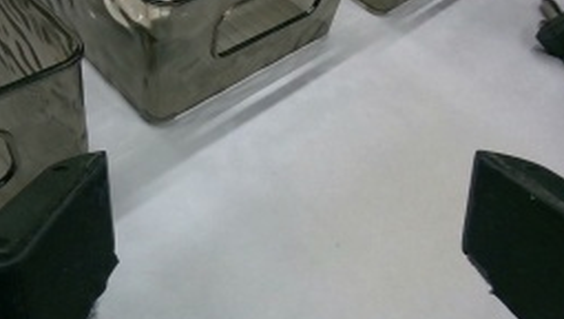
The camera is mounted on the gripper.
Check which of point [12, 87] and point [220, 109] is farther from the camera.
(a) point [220, 109] (b) point [12, 87]
=> (a)
I want to know how far point [306, 136] is from point [220, 109].
(a) 2.0in (b) 1.0in
=> (a)
Tell me which of point [306, 136] and point [191, 207] is more distant from the lens.
(a) point [191, 207] (b) point [306, 136]
=> (b)
what is distance of point [419, 129] to the camera
(a) 11.4in (b) 6.8in
=> (a)
